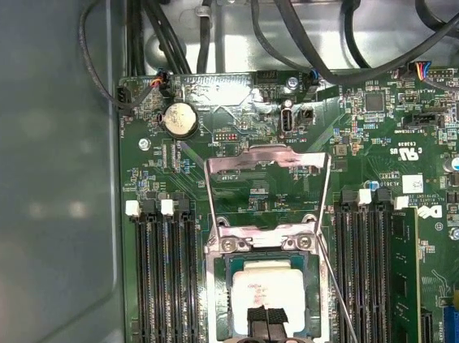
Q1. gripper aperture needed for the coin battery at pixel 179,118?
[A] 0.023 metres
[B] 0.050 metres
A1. [A]

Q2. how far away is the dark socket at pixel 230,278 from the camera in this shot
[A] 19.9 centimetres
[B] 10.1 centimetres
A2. [A]

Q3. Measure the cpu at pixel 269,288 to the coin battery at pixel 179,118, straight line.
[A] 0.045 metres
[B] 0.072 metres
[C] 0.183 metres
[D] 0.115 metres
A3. [D]

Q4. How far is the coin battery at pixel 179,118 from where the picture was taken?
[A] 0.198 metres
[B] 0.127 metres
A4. [A]

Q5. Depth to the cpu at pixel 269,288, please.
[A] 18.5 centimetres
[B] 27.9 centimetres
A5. [A]

